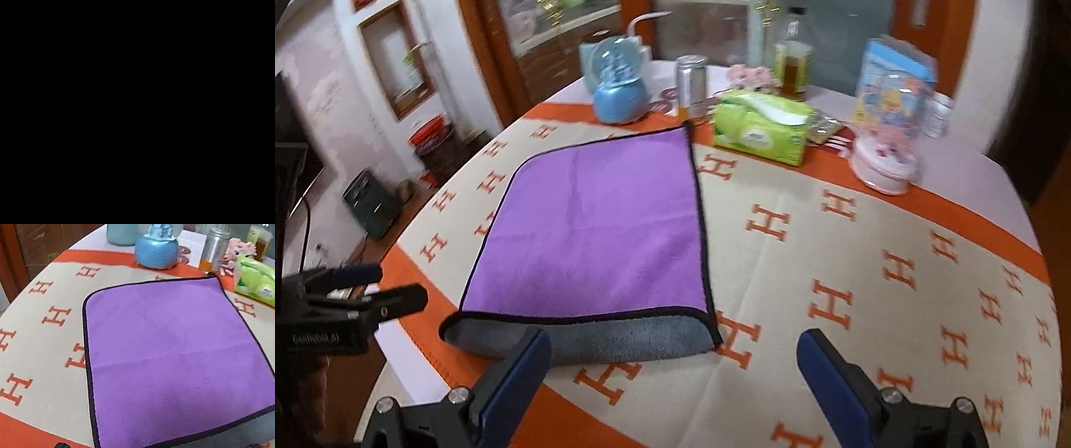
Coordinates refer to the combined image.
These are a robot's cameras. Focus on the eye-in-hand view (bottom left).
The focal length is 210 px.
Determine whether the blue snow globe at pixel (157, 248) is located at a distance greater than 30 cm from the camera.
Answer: Yep.
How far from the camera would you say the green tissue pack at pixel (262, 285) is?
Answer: 39.0 cm.
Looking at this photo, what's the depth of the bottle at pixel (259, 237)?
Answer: 50.0 cm.
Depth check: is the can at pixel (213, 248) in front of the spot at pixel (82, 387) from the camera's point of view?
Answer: Nope.
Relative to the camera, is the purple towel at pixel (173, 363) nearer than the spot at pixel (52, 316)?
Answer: Yep.
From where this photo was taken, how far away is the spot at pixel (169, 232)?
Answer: 42.5 cm.
